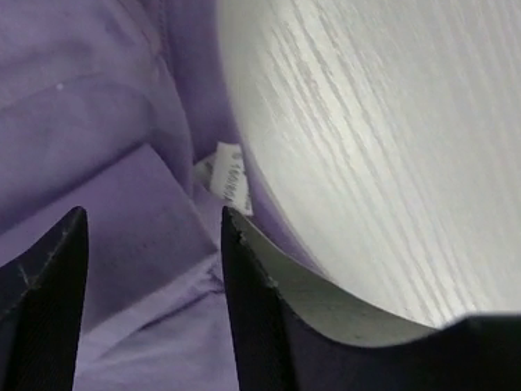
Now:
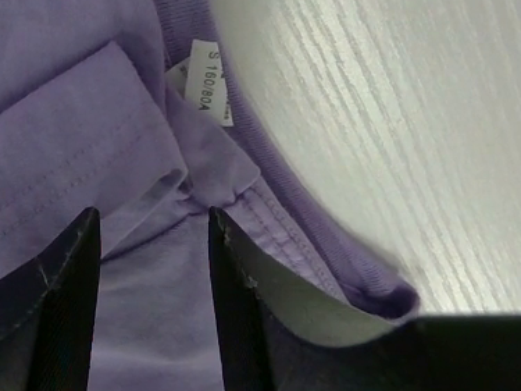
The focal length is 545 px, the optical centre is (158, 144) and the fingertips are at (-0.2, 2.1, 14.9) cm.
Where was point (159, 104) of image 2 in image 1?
[189, 197]
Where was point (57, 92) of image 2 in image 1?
[96, 187]
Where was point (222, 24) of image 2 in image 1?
[244, 128]
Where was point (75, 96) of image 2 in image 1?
[112, 190]
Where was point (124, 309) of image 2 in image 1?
[149, 377]
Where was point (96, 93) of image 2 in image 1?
[132, 188]
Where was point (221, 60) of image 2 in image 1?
[243, 159]
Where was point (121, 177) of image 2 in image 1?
[154, 263]
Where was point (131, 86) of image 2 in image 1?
[164, 183]
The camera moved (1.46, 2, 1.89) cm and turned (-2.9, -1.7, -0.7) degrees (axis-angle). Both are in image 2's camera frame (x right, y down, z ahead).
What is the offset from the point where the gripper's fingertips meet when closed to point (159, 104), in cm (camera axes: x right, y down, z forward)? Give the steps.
Same point in image 1: (189, 197)
Lens distortion: small
Without the rotation = (189, 197) rotated by (2.9, 1.7, 0.7) degrees = (205, 170)
Disparity in y = 170 − 104 = 66 px
Pixels from centre = 170 − 144 = 26 px
Depth = (focal length × move down − pixels from centre × move ahead) ÷ disparity = (545 × 2 − 26 × 1.89) ÷ 66 = (1090 − 49.14) ÷ 66 = 1040.86 ÷ 66 = 15.8 cm
Right of the camera = (x − centre x) × depth ÷ focal length = (159 − 158) × 15.8 ÷ 545 = 0.0 cm
Down from the camera = (y − centre y) × depth ÷ focal length = (104 − 144) × 15.8 ÷ 545 = -1.2 cm
From the fingertips = (right, down, depth) − fingertips = (0.0, -1.2, 15.8) − (-0.2, 2.1, 14.9) = (0.2, -3.3, 0.9) cm
Between the fingers? no
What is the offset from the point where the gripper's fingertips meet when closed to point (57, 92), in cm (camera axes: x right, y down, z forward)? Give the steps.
Same point in image 1: (96, 187)
Lens distortion: small
Without the rotation = (96, 187) rotated by (2.9, 1.7, 0.7) degrees = (112, 159)
Disparity in y = 159 − 92 = 67 px
Pixels from centre = 159 − 144 = 15 px
Depth = (focal length × move down − pixels from centre × move ahead) ÷ disparity = (545 × 2 − 15 × 1.89) ÷ 67 = (1090 − 28.35) ÷ 67 = 1061.65 ÷ 67 = 15.8 cm
Right of the camera = (x − centre x) × depth ÷ focal length = (57 − 158) × 15.8 ÷ 545 = -2.9 cm
Down from the camera = (y − centre y) × depth ÷ focal length = (92 − 144) × 15.8 ÷ 545 = -1.5 cm
From the fingertips = (right, down, depth) − fingertips = (-2.9, -1.5, 15.8) − (-0.2, 2.1, 14.9) = (-2.7, -3.6, 0.9) cm
Between the fingers? no
